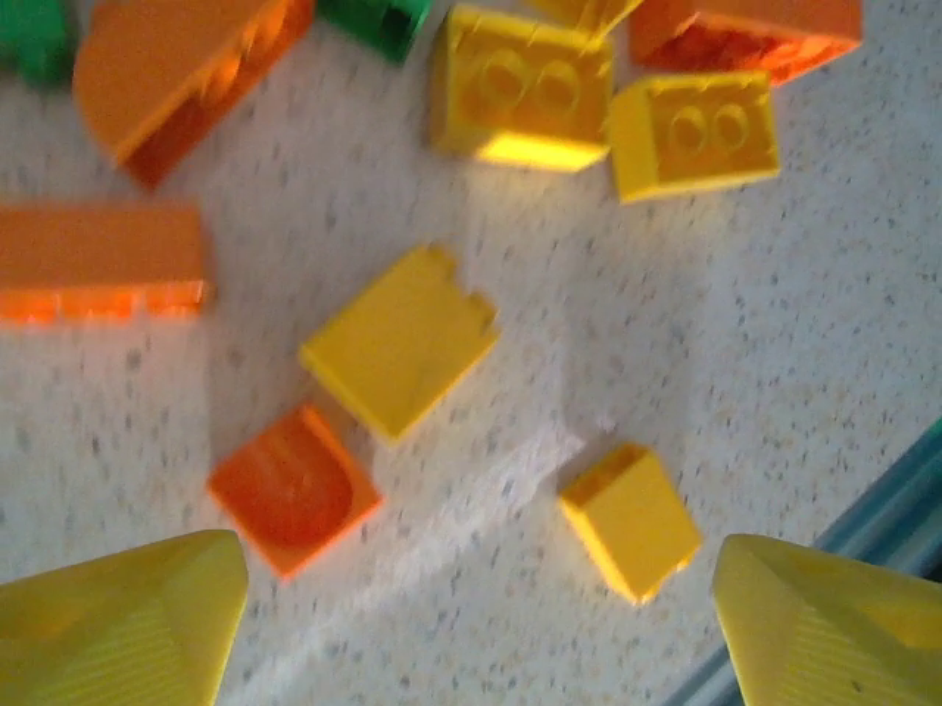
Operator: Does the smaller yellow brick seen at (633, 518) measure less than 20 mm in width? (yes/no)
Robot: no
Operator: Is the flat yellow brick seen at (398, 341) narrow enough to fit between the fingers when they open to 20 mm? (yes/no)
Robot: no
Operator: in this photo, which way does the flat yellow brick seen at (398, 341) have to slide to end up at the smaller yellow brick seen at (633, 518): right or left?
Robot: right
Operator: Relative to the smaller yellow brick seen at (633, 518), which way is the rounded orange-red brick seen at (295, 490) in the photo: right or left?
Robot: left
